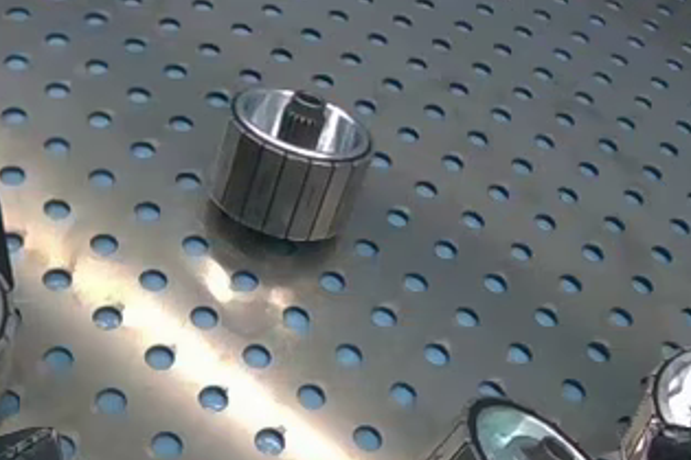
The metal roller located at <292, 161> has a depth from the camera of 208 millimetres.
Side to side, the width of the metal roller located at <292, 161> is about 35 millimetres.
